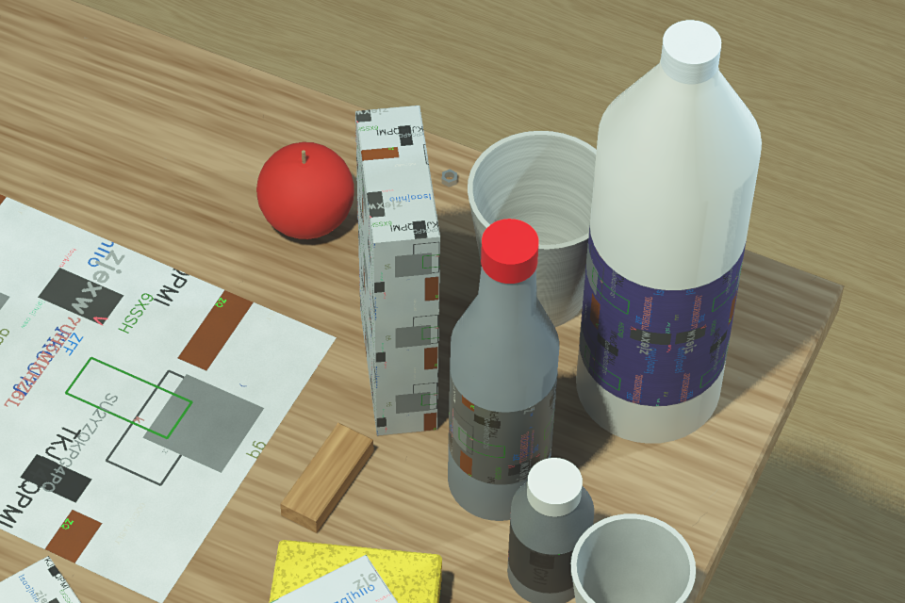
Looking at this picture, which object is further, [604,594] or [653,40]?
[653,40]

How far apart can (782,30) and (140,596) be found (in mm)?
1665

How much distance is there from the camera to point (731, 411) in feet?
5.31

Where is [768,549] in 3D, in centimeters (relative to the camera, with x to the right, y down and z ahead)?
(31.0, 24.4, 263.4)

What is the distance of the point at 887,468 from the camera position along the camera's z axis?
2692 millimetres

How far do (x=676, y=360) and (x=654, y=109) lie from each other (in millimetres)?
191

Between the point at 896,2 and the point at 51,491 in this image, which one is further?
the point at 896,2

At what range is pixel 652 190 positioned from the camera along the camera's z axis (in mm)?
1417

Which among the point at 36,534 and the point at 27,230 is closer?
the point at 36,534

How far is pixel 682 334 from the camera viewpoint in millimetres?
1515

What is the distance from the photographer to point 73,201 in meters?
1.71

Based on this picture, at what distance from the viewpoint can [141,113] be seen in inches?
68.92

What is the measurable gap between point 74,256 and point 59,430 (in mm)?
130

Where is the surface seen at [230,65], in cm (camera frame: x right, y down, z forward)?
(-14.7, -15.6, 177.6)

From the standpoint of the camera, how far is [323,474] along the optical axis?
1571 millimetres

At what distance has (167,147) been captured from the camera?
5.689ft

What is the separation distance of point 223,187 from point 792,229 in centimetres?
126.0
